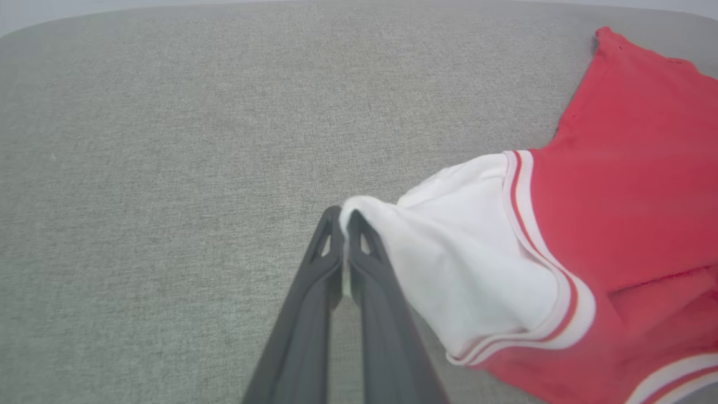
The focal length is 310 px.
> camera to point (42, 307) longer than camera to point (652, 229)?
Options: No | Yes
No
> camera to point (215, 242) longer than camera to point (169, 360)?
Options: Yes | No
Yes
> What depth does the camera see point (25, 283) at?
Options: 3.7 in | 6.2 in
6.2 in
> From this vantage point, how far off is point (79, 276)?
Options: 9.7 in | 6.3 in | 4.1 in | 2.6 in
6.3 in
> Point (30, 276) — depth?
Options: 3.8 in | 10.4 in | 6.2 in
6.2 in
